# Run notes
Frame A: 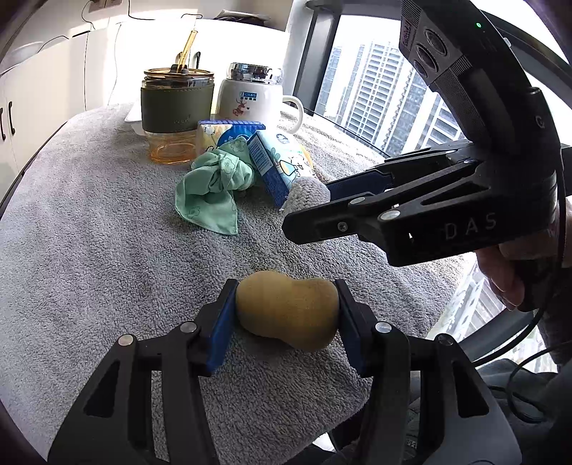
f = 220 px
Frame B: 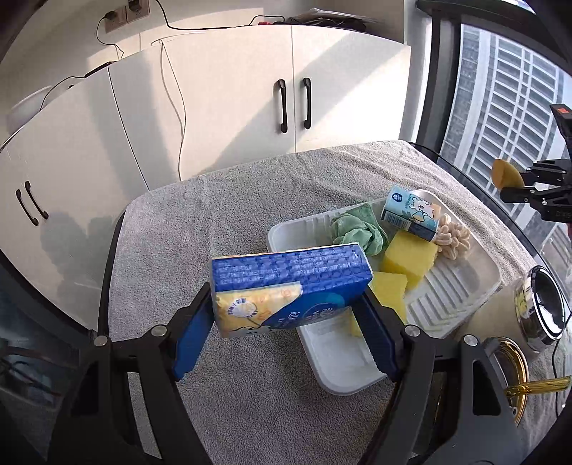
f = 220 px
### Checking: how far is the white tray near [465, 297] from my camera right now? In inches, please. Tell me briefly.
Maybe 7.9 inches.

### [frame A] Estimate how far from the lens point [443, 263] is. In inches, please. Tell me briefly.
Estimated at 7.9 inches.

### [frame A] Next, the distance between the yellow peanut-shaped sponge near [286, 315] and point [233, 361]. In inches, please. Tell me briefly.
1.7 inches or so.

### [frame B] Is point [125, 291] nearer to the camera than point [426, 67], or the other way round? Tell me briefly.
Point [125, 291] is closest.

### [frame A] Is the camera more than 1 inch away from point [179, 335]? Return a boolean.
true

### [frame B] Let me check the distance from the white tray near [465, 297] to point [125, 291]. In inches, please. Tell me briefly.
Around 17.4 inches, point to point.

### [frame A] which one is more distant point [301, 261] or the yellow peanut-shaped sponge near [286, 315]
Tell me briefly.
My answer is point [301, 261].

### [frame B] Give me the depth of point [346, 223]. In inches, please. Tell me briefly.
I'd estimate 8.5 inches.

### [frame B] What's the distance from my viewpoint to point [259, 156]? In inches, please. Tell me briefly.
About 20.4 inches from the camera.

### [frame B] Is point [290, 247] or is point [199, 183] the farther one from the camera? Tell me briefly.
Point [199, 183], it's more distant.

